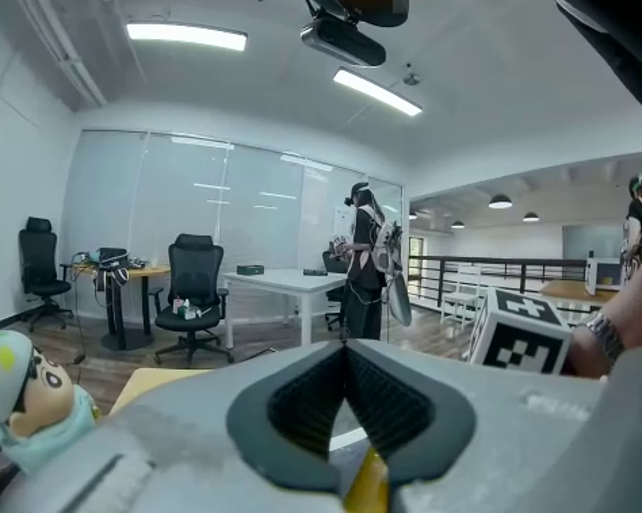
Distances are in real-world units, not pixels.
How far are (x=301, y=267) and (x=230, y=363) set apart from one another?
1468 millimetres

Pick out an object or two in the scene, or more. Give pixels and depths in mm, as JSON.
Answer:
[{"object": "standing person", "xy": [365, 259], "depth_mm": 1423}]

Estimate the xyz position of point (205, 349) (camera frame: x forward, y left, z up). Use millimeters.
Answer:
(1543, 967, -793)

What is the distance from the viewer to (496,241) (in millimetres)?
3883

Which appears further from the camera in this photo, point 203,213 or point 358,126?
point 358,126

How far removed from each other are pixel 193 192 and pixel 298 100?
197.1cm

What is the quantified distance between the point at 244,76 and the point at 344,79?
1644mm

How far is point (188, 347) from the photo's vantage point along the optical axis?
145.3cm

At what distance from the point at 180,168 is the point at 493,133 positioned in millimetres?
4053

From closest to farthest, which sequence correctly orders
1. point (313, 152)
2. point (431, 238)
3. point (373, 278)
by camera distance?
point (373, 278), point (313, 152), point (431, 238)

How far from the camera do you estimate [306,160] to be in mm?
2627

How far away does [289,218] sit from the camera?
2594 millimetres

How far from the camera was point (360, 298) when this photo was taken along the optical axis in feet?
4.71

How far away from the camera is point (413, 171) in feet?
10.76

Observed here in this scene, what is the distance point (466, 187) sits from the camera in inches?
97.05

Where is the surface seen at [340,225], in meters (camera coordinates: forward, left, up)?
(2.895, -0.282, 0.448)

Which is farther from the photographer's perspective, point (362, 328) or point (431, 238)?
point (431, 238)

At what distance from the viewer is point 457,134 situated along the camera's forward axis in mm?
2422
